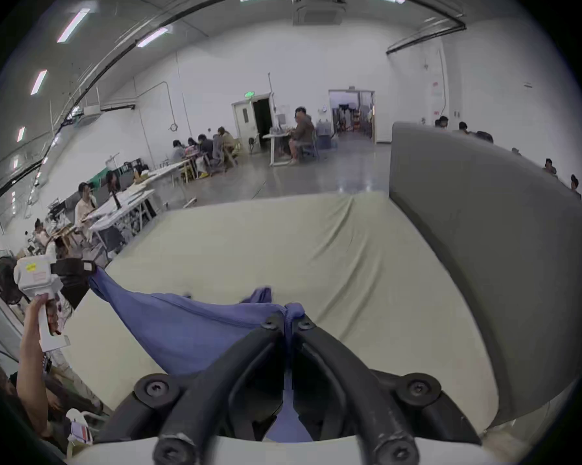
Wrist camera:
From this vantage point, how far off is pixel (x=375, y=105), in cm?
527.8 cm
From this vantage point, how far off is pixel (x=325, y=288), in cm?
62.2 cm
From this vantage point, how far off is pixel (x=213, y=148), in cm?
412.5 cm
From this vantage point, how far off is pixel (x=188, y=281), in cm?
71.7 cm
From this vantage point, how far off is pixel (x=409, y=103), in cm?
497.6 cm
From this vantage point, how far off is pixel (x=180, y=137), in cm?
615.3 cm
